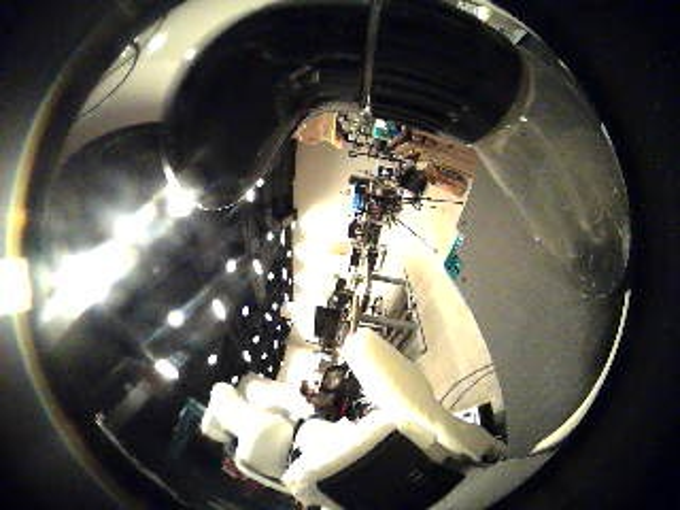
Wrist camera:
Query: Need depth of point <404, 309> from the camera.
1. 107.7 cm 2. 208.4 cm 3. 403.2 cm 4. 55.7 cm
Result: 2
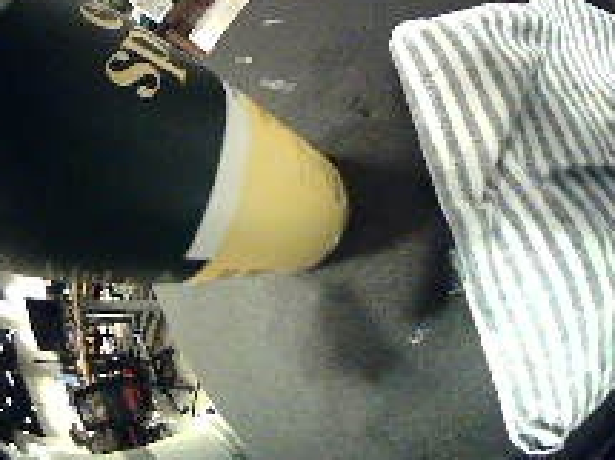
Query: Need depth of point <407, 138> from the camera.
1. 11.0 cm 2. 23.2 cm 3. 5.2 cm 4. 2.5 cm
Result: 1
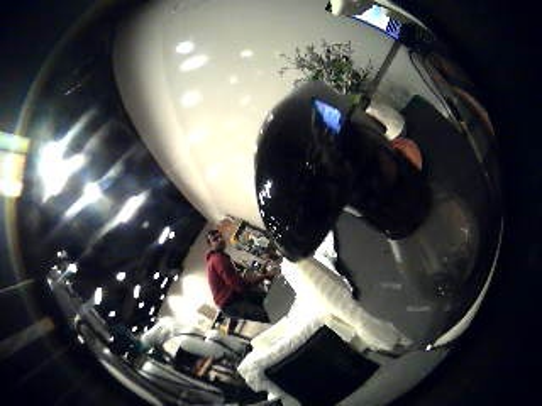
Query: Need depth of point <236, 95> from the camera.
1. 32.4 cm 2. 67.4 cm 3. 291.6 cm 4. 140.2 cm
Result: 2
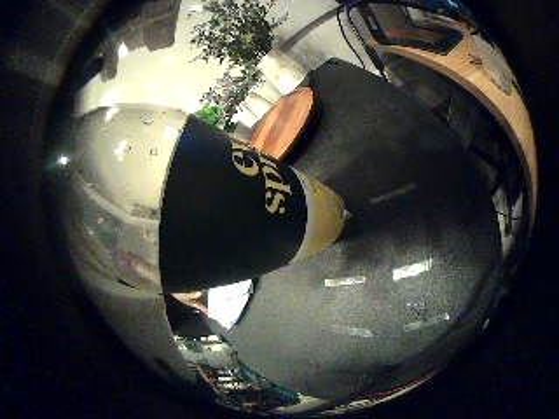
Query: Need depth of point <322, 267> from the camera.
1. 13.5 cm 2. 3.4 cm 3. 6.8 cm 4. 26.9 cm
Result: 1
